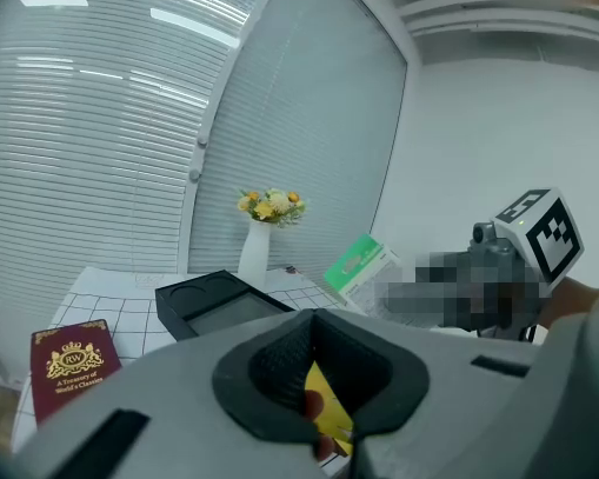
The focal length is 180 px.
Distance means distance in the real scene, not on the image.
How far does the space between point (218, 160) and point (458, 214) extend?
123.3cm

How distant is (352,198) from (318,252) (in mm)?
367

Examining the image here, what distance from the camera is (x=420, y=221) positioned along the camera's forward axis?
97.1 centimetres

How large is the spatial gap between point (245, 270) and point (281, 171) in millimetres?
398

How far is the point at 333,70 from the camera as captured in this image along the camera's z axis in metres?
0.610

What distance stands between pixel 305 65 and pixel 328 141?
35.5cm

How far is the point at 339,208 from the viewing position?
938mm

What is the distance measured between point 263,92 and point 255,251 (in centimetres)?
55.8

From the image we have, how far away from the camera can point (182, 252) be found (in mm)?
541

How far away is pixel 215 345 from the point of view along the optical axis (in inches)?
2.62

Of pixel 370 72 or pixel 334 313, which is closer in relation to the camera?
pixel 334 313

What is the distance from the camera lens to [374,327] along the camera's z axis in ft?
0.258

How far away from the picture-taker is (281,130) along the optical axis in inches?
23.77

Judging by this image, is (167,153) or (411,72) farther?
(411,72)

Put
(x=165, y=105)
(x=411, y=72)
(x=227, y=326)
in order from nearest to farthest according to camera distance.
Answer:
1. (x=227, y=326)
2. (x=165, y=105)
3. (x=411, y=72)

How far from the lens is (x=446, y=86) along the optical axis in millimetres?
744

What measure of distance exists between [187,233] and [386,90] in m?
1.366

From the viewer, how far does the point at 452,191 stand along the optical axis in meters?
0.826

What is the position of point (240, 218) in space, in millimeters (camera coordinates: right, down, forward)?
(-219, -77, 641)

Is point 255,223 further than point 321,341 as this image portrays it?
Yes

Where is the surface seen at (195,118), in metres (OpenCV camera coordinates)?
(-0.320, -0.359, 0.427)

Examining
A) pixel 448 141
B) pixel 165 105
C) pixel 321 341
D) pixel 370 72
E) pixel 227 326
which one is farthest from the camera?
pixel 448 141

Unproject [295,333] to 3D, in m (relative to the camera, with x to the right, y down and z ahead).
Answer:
(-0.002, 0.049, 0.088)
